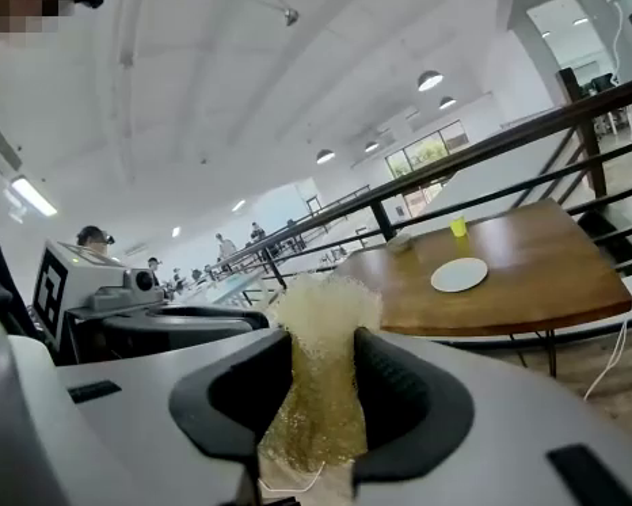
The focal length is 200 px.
the plate at (457,276) range from camera (metres):
0.51
3D distance between the plate at (457,276) and the spot at pixel (417,301) (metres):
0.14
depth of the spot at pixel (417,301) (metres):
0.52
foreground pick, the spot at pixel (438,320) vs the spot at pixel (246,83):
spot at pixel (438,320)
the spot at pixel (318,285) depth (from camera) (metres):
0.10
camera depth of the spot at pixel (315,45) (metres):
2.38
lens-to-spot at pixel (339,67) distance (metres):
3.04
the spot at pixel (384,45) camera range (metres):
2.63
